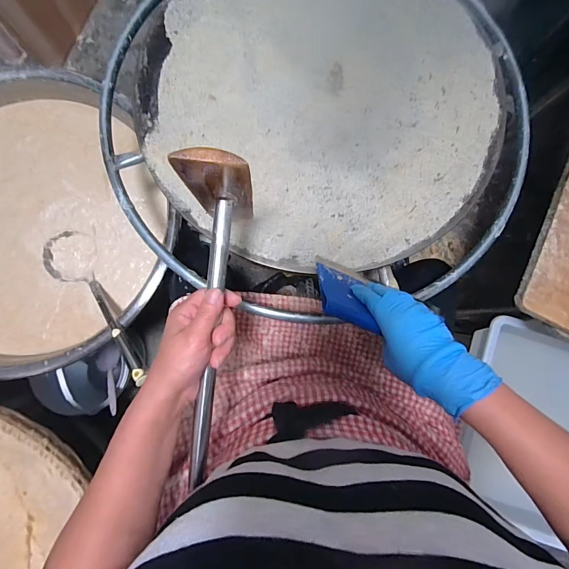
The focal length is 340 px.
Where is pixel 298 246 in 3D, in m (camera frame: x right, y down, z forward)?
(0.021, -0.058, 0.498)

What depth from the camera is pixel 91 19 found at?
1.08 m

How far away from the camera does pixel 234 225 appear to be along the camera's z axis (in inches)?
19.46

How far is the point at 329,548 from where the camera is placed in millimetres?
226

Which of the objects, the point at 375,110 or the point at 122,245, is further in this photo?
the point at 122,245

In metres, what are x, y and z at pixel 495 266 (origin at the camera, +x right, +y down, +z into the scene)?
(0.711, -0.065, 1.153)

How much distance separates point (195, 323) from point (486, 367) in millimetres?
280

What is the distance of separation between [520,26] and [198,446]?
1.20 meters

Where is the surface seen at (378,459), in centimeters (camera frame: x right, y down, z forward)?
(8.2, 14.9, 30.7)

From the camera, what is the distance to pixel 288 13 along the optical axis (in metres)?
0.54

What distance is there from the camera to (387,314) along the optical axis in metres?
0.37

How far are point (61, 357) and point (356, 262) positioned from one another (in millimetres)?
552

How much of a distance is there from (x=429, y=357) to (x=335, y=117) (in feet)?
1.25

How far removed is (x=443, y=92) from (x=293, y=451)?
0.56 metres

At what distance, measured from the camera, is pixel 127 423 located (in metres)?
0.32

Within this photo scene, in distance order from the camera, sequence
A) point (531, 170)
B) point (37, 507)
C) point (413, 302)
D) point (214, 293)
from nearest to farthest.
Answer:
point (214, 293) < point (413, 302) < point (37, 507) < point (531, 170)

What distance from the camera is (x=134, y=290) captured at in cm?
69.9

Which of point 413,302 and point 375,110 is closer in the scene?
point 413,302

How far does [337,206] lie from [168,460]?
38.0 centimetres

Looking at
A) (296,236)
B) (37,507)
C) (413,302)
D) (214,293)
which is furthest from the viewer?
(37,507)

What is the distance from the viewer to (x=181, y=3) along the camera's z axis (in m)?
0.54

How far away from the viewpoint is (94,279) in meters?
0.70
